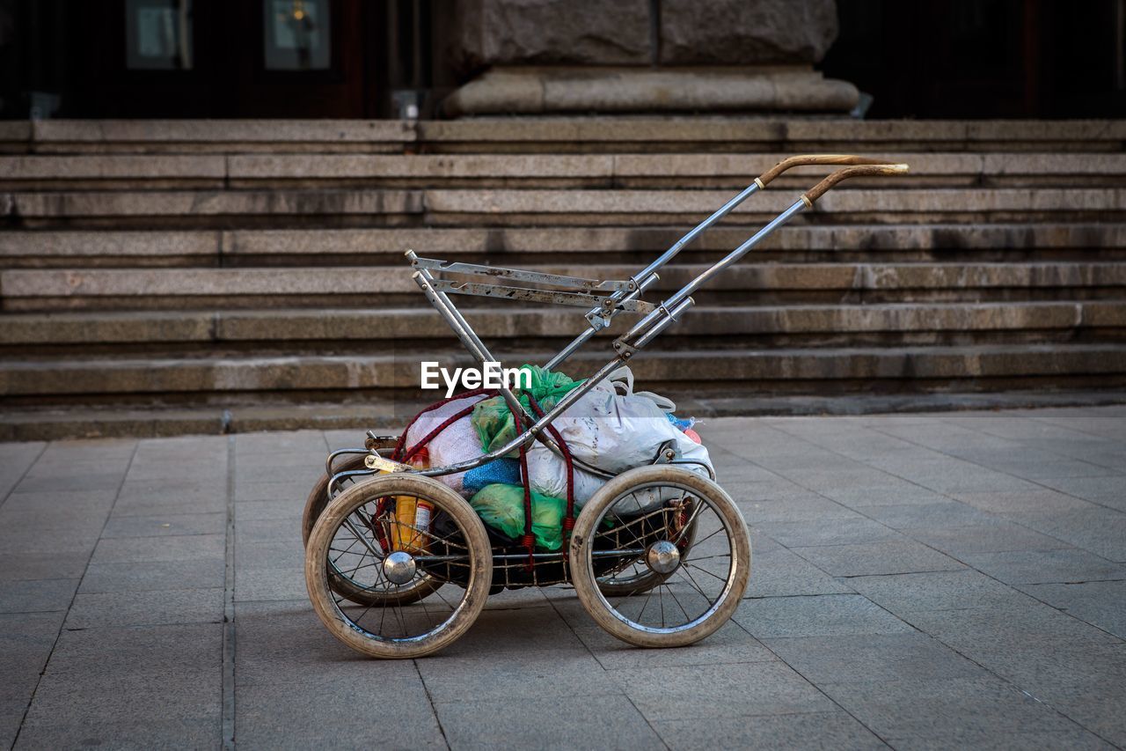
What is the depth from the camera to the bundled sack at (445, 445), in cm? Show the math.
Opposite edges: (460, 398), (460, 492)
Real size parallel to the image plane ~ 31.6 cm
Size in pixels = 492 - 398 = 94 px
Focal length ~ 1390 px
Depth = focal length * real size / size in pixels = 1390 * 31.6 / 94 = 467.3 cm
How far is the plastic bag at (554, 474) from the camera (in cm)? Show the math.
Opposite edges: (527, 452), (595, 492)
Real size parallel to the image plane ~ 26.3 cm
Size in pixels = sqrt((595 - 527)**2 + (492 - 452)**2) = 79 px
Depth = focal length * real size / size in pixels = 1390 * 26.3 / 79 = 462.7 cm
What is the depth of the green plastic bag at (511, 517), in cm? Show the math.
Opposite edges: (469, 500), (563, 527)
Real size parallel to the image plane ~ 32.1 cm
Size in pixels = sqrt((563 - 469)**2 + (527 - 500)**2) = 98 px
Depth = focal length * real size / size in pixels = 1390 * 32.1 / 98 = 455.3 cm
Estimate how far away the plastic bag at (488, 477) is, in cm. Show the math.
Opposite edges: (462, 480), (520, 469)
Real size parallel to the image plane ~ 19.5 cm
Size in pixels = sqrt((520 - 462)**2 + (480 - 469)**2) = 59 px
Depth = focal length * real size / size in pixels = 1390 * 19.5 / 59 = 459.4 cm
